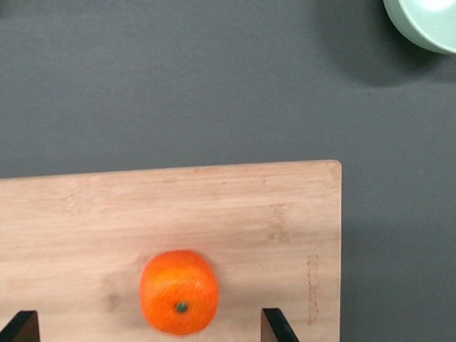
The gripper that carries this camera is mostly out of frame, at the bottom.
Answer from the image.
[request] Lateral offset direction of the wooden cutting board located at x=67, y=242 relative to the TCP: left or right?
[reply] Left
